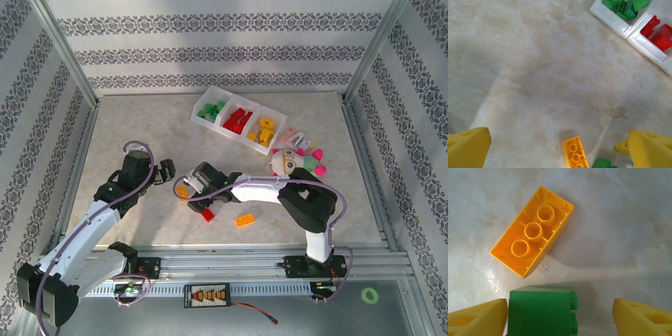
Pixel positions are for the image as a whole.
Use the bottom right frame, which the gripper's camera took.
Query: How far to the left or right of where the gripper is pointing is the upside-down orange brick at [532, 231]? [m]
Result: left 0.022
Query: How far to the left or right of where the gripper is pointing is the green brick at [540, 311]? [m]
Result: left 0.012
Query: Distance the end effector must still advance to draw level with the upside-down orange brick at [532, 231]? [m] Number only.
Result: 0.033
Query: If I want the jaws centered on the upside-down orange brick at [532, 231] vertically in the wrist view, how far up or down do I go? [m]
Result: up 0.042
